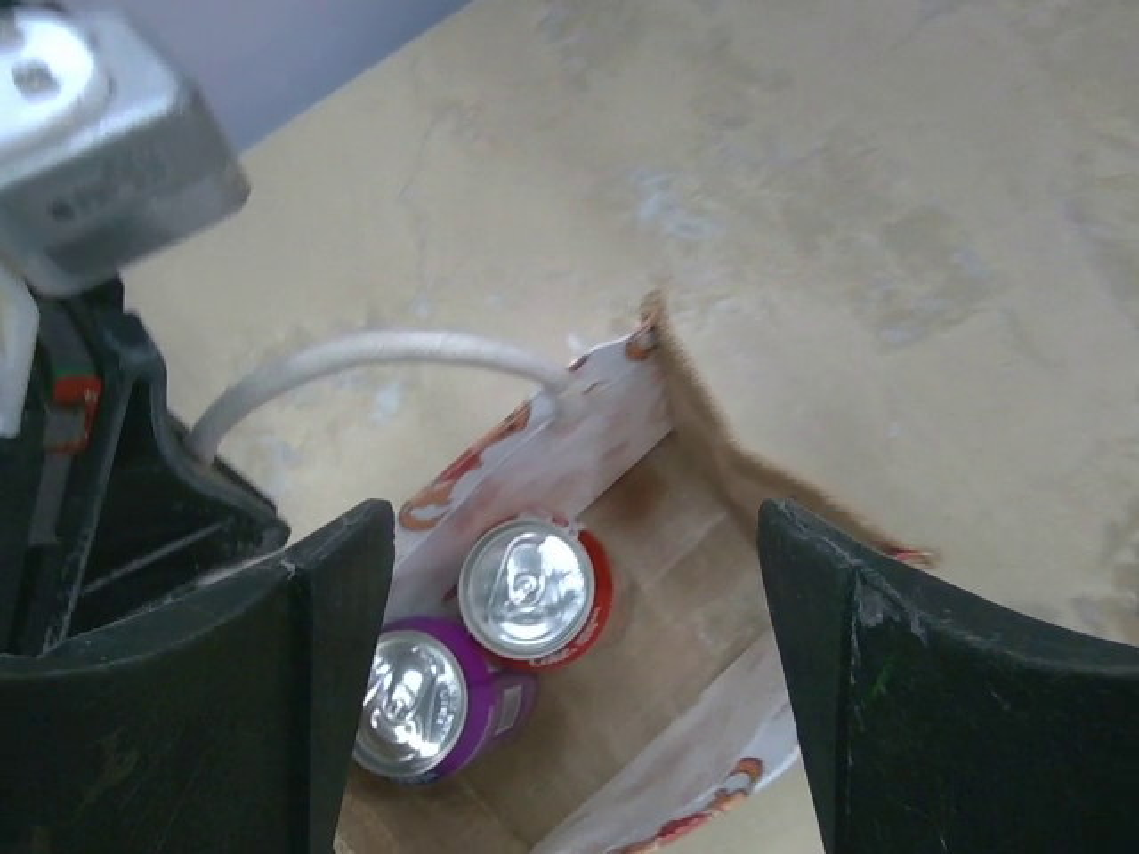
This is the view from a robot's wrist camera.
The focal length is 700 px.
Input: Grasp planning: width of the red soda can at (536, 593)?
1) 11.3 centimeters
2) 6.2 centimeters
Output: 2)
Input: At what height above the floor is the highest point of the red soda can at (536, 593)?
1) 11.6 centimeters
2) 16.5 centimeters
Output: 1)
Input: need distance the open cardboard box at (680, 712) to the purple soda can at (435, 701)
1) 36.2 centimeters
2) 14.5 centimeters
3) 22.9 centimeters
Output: 2)
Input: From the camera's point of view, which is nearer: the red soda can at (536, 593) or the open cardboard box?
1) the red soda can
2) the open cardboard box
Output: 1)
